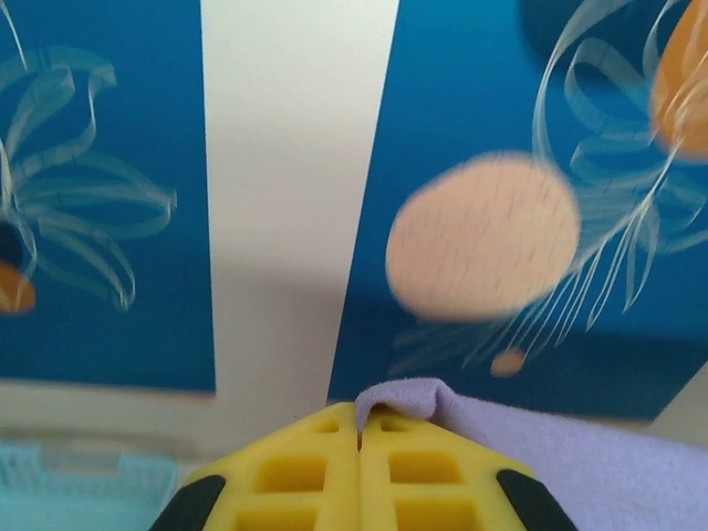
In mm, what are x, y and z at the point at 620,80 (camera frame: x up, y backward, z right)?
(131, -306, 189)

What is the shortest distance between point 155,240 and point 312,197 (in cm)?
14.0

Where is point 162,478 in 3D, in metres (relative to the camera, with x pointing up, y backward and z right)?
(-0.225, -0.454, -0.203)

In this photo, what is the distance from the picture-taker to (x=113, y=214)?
0.350 m

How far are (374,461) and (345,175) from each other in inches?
11.45

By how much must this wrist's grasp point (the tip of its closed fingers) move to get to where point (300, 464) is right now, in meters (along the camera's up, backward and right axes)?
(0.002, 0.021, -0.011)

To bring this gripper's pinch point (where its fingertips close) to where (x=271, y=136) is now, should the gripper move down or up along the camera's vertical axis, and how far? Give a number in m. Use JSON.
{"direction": "up", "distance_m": 0.129}

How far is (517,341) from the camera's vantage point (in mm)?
453

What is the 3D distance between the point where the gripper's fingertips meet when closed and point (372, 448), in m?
0.023

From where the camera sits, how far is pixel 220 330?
42.8 cm

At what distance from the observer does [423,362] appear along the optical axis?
46.6 cm

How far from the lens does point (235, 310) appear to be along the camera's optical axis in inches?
16.29

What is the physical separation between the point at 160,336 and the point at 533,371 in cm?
39.7

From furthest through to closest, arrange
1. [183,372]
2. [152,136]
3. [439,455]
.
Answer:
[183,372] > [152,136] > [439,455]

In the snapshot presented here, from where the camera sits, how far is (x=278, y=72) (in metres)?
0.294

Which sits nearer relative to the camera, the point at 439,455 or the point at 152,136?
the point at 439,455

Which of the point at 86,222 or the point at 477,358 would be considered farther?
the point at 477,358

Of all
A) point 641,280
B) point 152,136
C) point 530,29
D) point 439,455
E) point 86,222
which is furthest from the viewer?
point 641,280

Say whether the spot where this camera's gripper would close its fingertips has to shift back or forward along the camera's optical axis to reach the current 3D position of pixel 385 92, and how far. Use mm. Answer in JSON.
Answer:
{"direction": "forward", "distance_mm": 211}

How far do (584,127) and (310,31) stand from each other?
8.36 inches

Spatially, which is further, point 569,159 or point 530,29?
point 569,159

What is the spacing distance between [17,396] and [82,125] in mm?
341

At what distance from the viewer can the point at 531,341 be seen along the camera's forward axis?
454mm

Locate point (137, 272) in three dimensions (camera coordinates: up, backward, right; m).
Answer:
(-0.007, -0.385, -0.193)

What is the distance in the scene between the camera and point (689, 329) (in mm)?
452

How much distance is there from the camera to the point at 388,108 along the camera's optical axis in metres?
0.312

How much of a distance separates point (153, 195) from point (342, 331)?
0.695 feet
